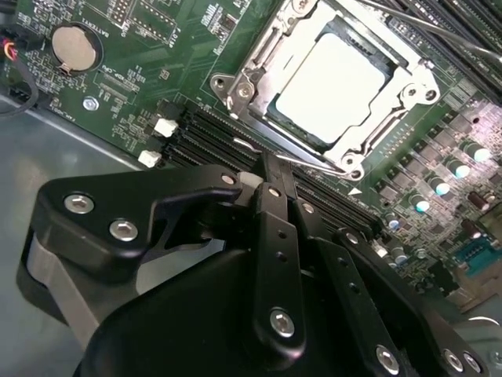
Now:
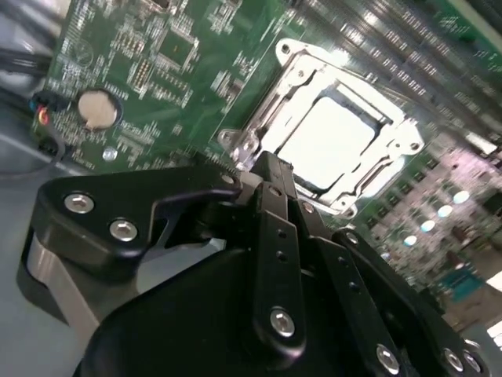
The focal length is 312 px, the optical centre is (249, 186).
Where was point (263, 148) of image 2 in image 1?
[260, 96]
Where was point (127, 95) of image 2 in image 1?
[108, 32]
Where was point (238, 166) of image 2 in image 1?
[232, 115]
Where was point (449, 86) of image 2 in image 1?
[475, 19]
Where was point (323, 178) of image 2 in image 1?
[327, 132]
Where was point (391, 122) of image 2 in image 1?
[404, 66]
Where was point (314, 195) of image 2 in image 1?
[317, 153]
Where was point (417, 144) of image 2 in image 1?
[434, 93]
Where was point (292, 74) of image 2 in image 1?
[292, 4]
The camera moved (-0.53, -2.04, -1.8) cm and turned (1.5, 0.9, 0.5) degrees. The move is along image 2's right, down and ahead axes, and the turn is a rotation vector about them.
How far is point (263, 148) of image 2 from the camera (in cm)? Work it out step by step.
Same point in image 1: (260, 96)
Lens distortion: small
Corrected for the turn = (260, 96) rotated by (-1.5, -0.9, -0.5) degrees = (254, 105)
Shift in y = 105 − 148 = -43 px
Pixels from centre = 105 − 186 = -81 px
Depth = (focal length × move down − pixels from centre × move ahead) / shift = (312 × (-2.04) − (-81) × (-1.8)) / (-43) = (-636.48 − 145.8) / (-43) = -782.28 / (-43) = 18.2 cm
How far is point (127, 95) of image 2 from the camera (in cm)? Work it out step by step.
Same point in image 1: (108, 32)
Lens distortion: small
Corrected for the turn = (108, 32) rotated by (-1.5, -0.9, -0.5) degrees = (103, 42)
Shift in y = 42 − 95 = -53 px
Pixels from centre = 42 − 186 = -144 px
Depth = (focal length × move down − pixels from centre × move ahead) / shift = (312 × (-2.04) − (-144) × (-1.8)) / (-53) = (-636.48 − 259.2) / (-53) = -895.68 / (-53) = 16.9 cm
